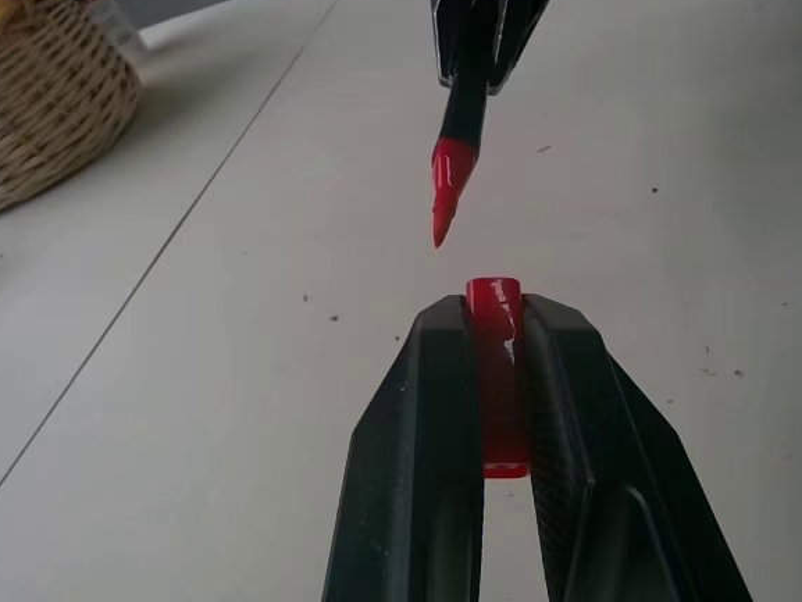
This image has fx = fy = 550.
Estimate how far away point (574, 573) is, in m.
0.064
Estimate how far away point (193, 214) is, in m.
0.294
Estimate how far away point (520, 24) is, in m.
0.137
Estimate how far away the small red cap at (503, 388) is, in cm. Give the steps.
Physical span ~ 3.3 cm
Endpoints: (492, 277), (512, 477)
Apparent span = sqrt((512 - 492)**2 + (477 - 277)**2) = 201 px
Depth = focal length * physical span / apparent span = 550 * 3.3 / 201 = 9.0 cm
